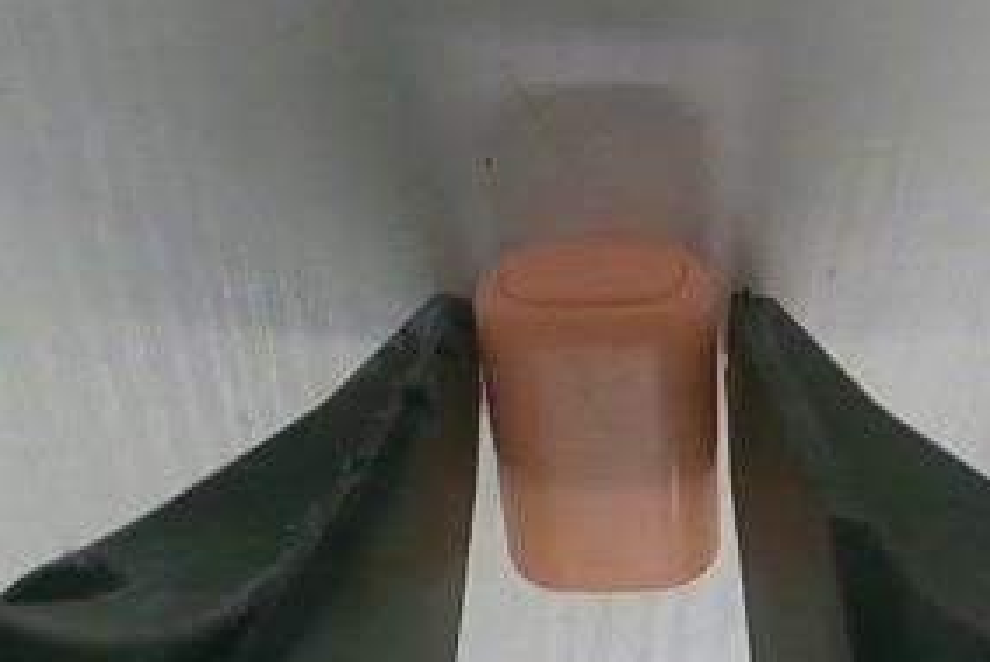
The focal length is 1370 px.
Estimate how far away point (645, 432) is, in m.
0.140
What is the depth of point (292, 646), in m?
0.066
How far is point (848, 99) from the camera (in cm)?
13.5
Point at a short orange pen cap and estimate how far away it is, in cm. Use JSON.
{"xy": [599, 331], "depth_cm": 13.5}
